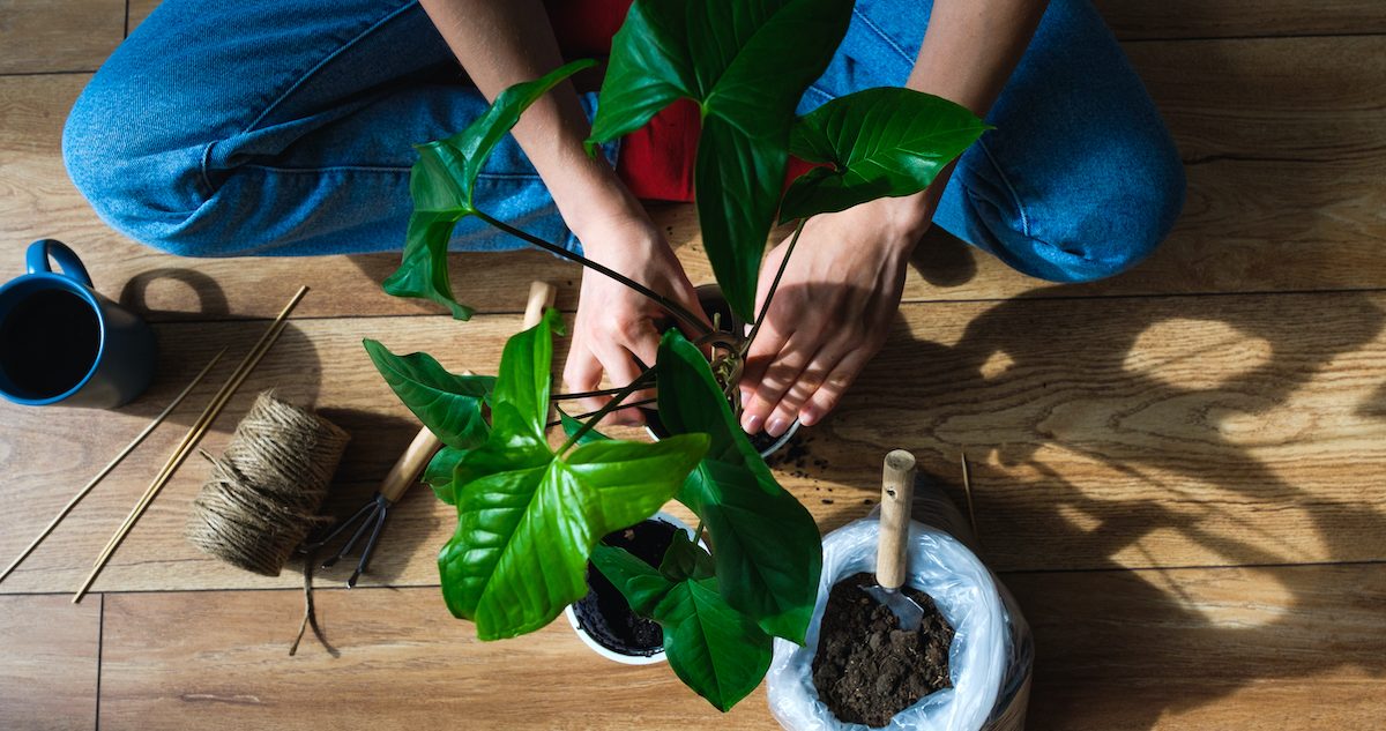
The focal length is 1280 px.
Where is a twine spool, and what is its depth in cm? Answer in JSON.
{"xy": [266, 486], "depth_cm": 97.6}
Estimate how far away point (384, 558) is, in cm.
103.7
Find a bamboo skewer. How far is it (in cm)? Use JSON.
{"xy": [192, 439], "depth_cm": 106.0}
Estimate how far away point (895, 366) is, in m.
1.04
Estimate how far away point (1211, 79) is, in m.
1.07
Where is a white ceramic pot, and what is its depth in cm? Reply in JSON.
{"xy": [608, 649], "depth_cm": 89.7}
